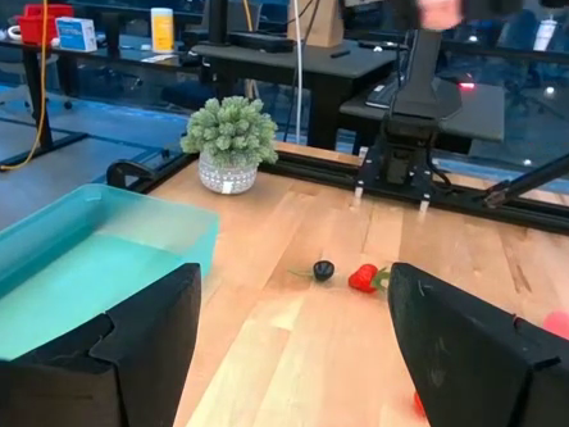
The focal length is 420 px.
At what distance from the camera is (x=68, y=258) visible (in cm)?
47.3

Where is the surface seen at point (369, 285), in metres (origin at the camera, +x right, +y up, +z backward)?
(0.096, -0.082, -0.479)

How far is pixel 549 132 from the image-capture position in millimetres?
3371

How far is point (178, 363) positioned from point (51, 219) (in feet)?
1.439

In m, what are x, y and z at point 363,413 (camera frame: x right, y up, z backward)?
(0.064, -0.164, -0.342)

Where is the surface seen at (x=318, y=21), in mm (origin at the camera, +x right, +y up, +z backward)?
(99, 571, -1235)

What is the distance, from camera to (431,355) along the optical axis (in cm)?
8.6

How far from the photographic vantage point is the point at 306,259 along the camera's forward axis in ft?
1.737

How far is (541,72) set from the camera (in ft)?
10.580

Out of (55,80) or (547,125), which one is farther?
(55,80)

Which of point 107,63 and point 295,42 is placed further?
point 107,63

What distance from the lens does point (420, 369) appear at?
0.298ft

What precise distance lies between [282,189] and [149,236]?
26.7 cm

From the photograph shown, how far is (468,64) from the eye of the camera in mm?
3312

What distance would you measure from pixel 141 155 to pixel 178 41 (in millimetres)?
1039

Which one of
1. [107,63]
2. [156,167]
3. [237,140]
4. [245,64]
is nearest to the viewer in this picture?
[237,140]

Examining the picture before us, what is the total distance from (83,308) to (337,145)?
84.8cm

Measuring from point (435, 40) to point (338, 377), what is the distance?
0.521 meters

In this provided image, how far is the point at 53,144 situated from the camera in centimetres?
321.8

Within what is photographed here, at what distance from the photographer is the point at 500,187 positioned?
692mm

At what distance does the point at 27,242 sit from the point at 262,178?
39.7 cm

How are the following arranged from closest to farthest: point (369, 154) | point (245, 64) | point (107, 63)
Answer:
point (369, 154) → point (245, 64) → point (107, 63)

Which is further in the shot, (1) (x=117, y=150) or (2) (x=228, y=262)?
(1) (x=117, y=150)
